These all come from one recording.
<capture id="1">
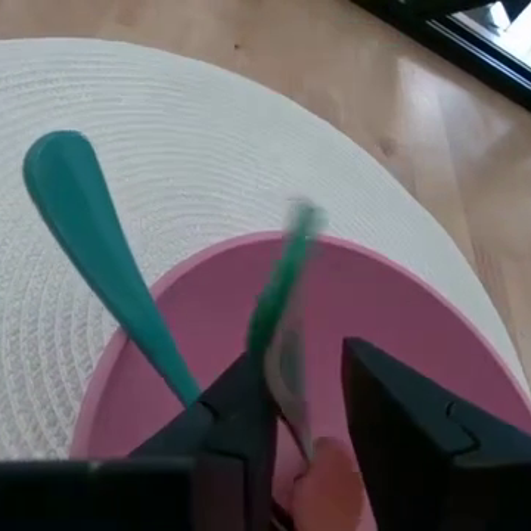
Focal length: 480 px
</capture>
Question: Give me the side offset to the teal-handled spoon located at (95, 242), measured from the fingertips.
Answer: Left: 0.043 metres.

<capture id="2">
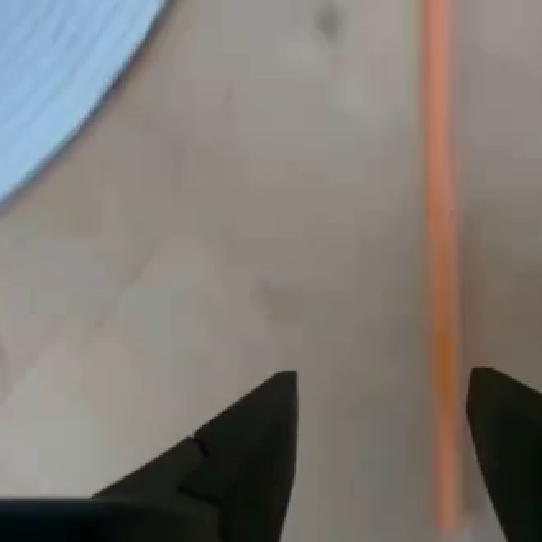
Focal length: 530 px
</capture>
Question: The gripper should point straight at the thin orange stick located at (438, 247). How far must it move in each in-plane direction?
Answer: Right: 0.013 metres, then up: 0.025 metres.

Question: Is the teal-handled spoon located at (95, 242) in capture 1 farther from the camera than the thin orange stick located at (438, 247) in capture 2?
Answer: No.

